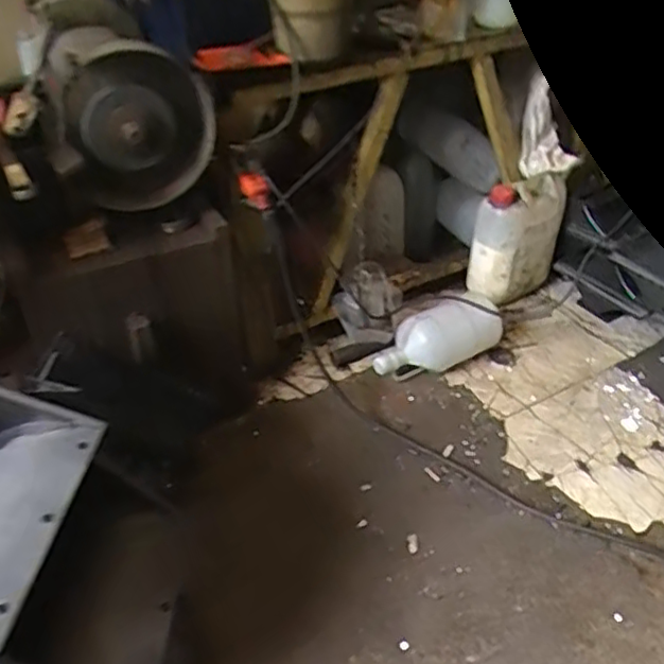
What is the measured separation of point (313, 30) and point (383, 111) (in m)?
0.227

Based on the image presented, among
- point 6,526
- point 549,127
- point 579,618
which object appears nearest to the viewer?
point 6,526

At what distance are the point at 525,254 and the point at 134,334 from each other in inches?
33.17

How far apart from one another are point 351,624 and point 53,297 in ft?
1.983

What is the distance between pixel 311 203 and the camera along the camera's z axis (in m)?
1.187

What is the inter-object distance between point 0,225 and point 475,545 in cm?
83.1

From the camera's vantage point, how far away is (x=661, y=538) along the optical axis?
102.5 centimetres

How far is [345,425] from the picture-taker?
48.03 inches

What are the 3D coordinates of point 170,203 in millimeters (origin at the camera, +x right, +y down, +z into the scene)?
(-252, -201, 1069)

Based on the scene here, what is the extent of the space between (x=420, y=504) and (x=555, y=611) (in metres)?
0.250

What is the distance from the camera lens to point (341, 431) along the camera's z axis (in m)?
1.211

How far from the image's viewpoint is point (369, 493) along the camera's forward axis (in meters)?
1.103

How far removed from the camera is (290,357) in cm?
140.7

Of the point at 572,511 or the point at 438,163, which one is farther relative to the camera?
the point at 438,163

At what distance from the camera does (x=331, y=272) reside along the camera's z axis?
136.3cm

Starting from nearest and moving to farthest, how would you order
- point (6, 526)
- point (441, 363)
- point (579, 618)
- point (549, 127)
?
point (6, 526) < point (579, 618) < point (441, 363) < point (549, 127)

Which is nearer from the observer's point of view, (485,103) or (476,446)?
(476,446)

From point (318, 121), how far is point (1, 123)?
0.754 metres

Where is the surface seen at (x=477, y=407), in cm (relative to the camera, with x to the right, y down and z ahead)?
(27.1, 14.1, 127.3)

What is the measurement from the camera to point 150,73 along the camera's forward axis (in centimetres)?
95.6

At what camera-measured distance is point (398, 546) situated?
1020mm

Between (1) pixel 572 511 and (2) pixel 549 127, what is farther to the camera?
(2) pixel 549 127

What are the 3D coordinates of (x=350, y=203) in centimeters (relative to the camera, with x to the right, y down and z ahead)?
(3.5, -24.2, 128.8)
